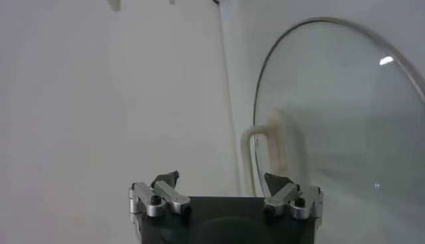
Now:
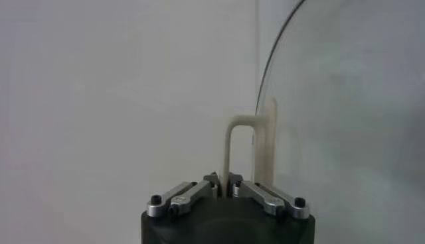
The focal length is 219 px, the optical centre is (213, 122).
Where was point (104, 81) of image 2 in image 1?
[77, 128]
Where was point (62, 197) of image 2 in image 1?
out of view
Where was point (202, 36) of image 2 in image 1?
[171, 76]
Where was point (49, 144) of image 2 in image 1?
[21, 198]
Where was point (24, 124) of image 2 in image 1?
out of view
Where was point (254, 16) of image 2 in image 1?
[218, 52]
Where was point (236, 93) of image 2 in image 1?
[208, 126]
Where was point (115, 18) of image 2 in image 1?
[84, 66]
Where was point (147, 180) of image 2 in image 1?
[127, 222]
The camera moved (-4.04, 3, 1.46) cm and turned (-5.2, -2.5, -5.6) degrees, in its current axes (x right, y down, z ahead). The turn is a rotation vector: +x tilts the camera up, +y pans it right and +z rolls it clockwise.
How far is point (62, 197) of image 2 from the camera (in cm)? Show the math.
Same point in image 1: out of view, so can't triangulate
Estimated depth ≈ 50.0 cm
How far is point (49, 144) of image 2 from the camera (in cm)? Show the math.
Same point in image 1: (21, 198)
Lens distortion: small
Without the rotation = (21, 198) rotated by (5.2, 2.5, 5.6) degrees = (36, 157)
Parallax in x = 36 - 49 = -13 px
Pixels from centre = 36 - 213 = -177 px
Depth = (focal length · move right - pixels from centre · move ahead) / parallax = (219 · (-4.04) - (-177) · 1.46) / (-13) = (-884.76 - (-258.42)) / (-13) = -626.34 / (-13) = 48.2 cm
